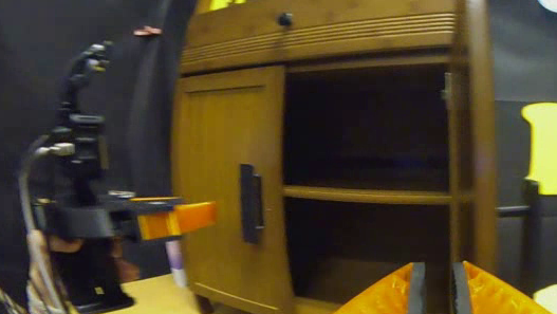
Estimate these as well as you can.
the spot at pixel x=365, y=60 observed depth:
471 mm
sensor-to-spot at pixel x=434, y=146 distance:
694 mm
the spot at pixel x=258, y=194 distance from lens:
557 mm
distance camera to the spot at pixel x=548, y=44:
689 mm
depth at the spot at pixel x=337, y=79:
588 mm
